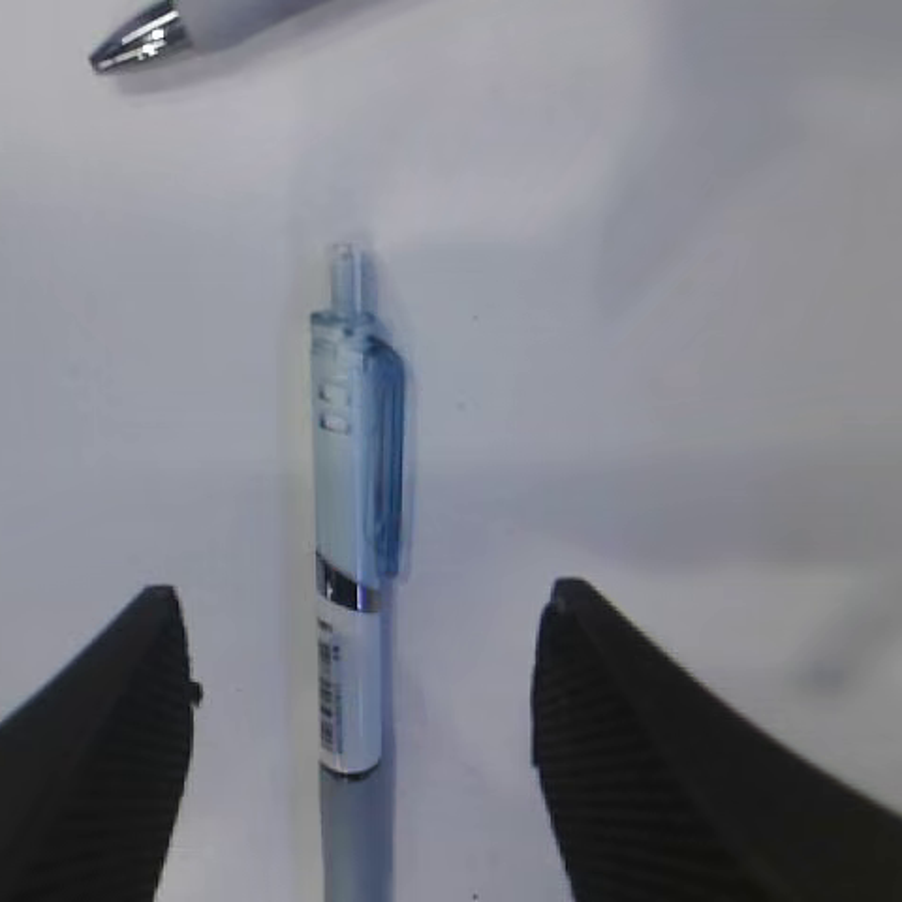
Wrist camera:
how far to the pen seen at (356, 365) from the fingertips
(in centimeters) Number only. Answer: 4.5
